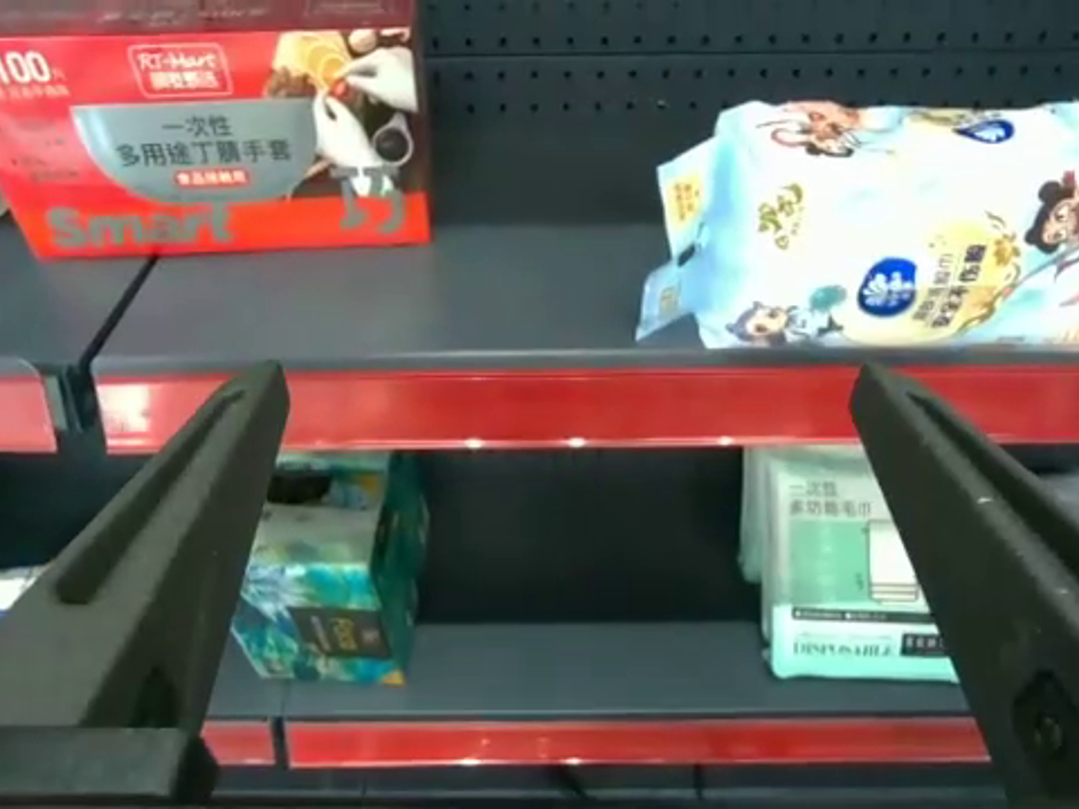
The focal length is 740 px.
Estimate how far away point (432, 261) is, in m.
0.42
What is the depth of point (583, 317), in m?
0.38
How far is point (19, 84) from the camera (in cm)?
36.6
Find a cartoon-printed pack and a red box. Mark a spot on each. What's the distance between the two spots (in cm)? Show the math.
Cartoon-printed pack: pixel (927, 225), depth ≈ 30.7 cm
Red box: pixel (183, 124), depth ≈ 38.2 cm
Difference in the image plane ≈ 35.2 cm
Depth difference = 38.2 − 30.7 = 7.5 cm
Straight-line distance = √(difference in the image plane² + depth difference²) = √(35.2² + 7.5²) = 36.0 cm
